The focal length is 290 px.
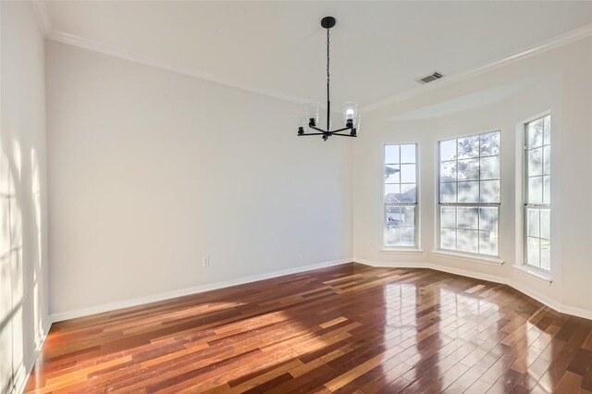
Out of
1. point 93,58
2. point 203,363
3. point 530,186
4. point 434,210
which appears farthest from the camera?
point 434,210

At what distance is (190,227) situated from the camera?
12.4ft

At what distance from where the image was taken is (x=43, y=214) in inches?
108

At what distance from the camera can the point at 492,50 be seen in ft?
11.0

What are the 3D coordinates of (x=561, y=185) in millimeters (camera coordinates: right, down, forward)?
(2880, -126, 3146)

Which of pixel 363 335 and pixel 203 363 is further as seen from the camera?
pixel 363 335

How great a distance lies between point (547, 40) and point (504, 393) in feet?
11.6

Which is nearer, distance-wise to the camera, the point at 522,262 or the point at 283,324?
the point at 283,324

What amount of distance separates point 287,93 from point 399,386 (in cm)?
401

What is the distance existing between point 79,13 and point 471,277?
5.85 m

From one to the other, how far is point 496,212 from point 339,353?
11.4 ft

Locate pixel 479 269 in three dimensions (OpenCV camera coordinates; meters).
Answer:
(2.82, 1.11, 4.44)

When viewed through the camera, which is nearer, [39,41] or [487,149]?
[39,41]

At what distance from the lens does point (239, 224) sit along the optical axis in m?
4.19

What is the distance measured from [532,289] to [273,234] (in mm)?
3472

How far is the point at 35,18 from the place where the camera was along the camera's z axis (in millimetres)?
2564

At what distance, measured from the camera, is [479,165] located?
4531mm

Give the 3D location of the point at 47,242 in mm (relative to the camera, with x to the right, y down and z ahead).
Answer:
(-2491, 459, 2904)

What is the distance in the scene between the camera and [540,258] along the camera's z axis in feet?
12.0

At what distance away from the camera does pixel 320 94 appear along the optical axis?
15.4ft

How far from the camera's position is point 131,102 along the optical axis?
339 cm

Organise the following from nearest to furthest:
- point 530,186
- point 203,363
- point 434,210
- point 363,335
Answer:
point 203,363
point 363,335
point 530,186
point 434,210

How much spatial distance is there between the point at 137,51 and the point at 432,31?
3230 millimetres
